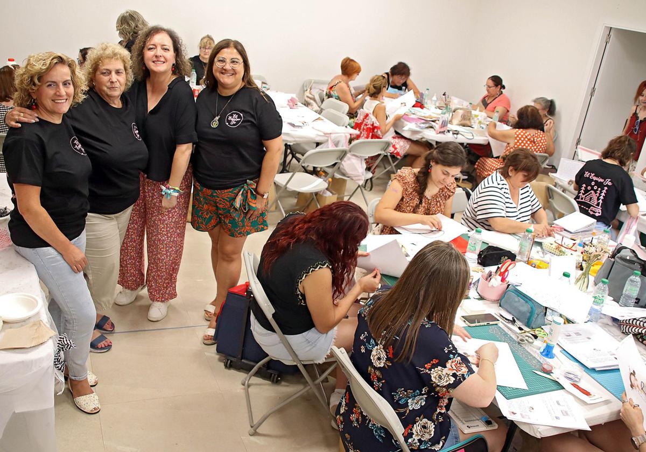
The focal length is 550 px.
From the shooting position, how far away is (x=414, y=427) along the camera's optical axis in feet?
6.81

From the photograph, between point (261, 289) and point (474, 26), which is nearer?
point (261, 289)

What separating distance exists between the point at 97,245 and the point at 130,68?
0.89 metres

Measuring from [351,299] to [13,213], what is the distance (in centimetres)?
148

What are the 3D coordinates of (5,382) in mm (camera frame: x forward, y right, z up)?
(1785, -1039, -512)

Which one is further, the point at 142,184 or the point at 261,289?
the point at 142,184

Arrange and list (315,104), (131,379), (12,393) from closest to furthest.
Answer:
1. (12,393)
2. (131,379)
3. (315,104)

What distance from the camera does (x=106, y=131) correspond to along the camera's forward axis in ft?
8.39

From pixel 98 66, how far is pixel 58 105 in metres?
0.54

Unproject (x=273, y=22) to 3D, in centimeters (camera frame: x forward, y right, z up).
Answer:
(764, -70, 285)

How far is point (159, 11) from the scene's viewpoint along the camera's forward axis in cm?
697

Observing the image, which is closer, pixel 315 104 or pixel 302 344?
pixel 302 344

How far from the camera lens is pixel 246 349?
2.98 metres

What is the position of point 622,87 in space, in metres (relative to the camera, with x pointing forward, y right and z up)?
(7.13, 3.91, 1.80)

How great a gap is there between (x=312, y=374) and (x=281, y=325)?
693 mm

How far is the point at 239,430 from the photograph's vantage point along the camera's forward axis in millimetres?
2680

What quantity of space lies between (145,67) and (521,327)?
90.9 inches

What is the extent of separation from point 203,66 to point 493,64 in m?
4.58

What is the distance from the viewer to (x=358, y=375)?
6.53 feet

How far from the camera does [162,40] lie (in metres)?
2.79

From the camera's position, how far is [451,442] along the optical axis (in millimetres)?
2199

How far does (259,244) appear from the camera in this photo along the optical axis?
15.3ft

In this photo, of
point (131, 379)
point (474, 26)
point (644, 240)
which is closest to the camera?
point (131, 379)
